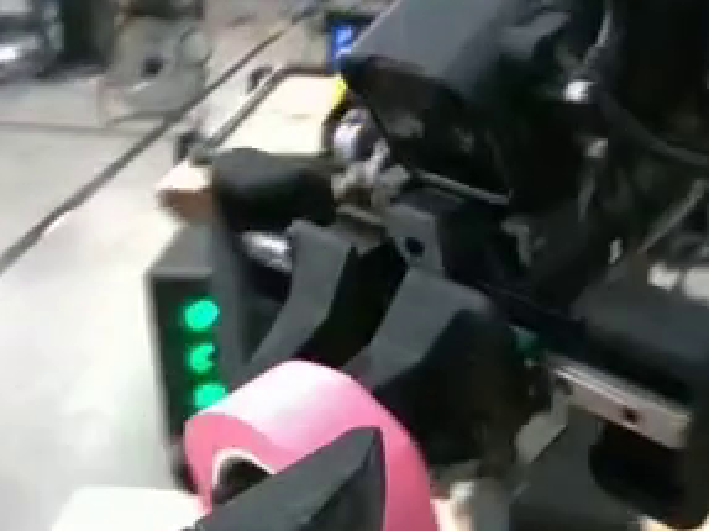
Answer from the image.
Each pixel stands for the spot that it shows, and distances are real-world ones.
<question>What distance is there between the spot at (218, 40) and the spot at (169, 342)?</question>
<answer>3.67 m</answer>
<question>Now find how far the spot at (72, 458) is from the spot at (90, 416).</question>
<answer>0.20 m</answer>
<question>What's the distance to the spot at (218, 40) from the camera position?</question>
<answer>5.36 m</answer>
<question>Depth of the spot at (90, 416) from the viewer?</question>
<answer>2.42 m</answer>
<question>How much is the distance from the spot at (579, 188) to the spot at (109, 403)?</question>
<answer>2.41 m</answer>
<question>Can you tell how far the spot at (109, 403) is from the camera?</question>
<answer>2.47 m</answer>
